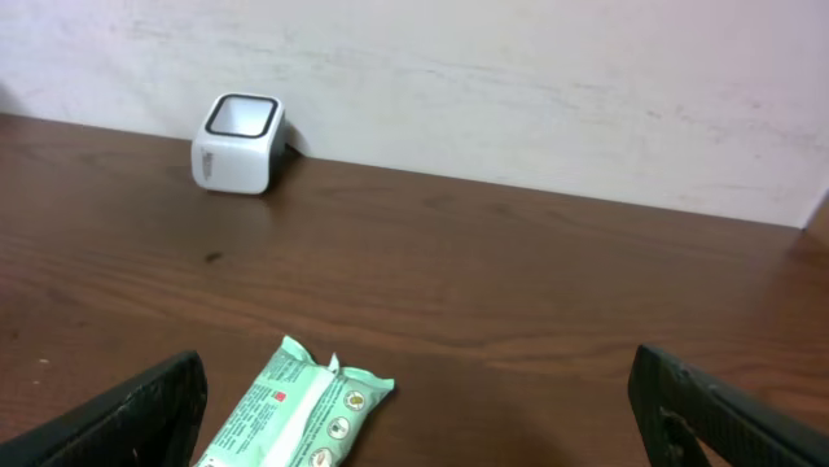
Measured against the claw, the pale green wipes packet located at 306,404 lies left.
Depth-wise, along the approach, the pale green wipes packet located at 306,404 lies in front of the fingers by 10.2 cm.
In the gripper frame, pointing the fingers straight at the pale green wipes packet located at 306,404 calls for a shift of 5.9 cm left and 11.5 cm down.
